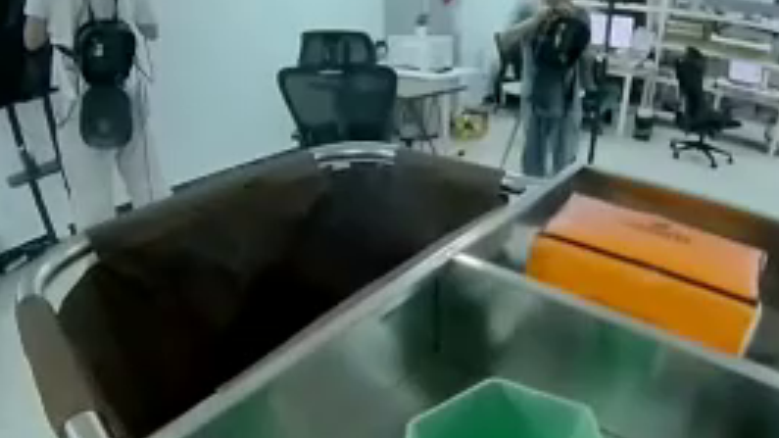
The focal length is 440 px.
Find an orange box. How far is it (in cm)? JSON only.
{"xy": [674, 277], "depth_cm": 25.4}
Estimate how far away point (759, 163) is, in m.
3.700
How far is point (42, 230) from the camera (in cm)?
231.3
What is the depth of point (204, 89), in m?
2.842
